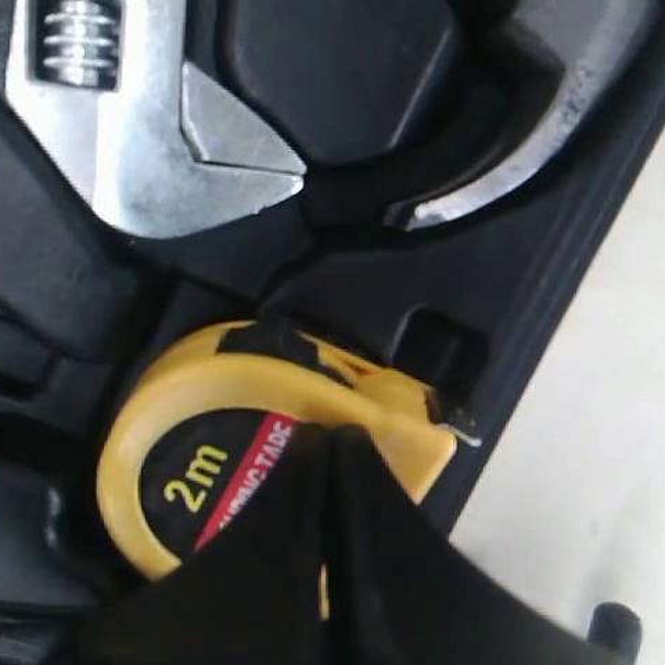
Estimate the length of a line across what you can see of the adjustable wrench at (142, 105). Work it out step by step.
Real span ≈ 2.7 cm
Edges: (60, 166), (198, 66)
Span in the image = √((198 − 60)² + (166 − 66)²) = 170 px
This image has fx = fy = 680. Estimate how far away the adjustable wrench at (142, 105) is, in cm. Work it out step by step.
Distance = focal length × real span / span in the image = 680 × 2.7 / 170 = 10.8 cm
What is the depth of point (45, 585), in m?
0.124
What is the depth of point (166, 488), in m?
0.118
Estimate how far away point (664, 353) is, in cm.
16.9
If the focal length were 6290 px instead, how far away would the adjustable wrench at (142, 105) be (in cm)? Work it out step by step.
Distance = focal length × real span / span in the image = 6290 × 2.7 / 170 = 99.9 cm
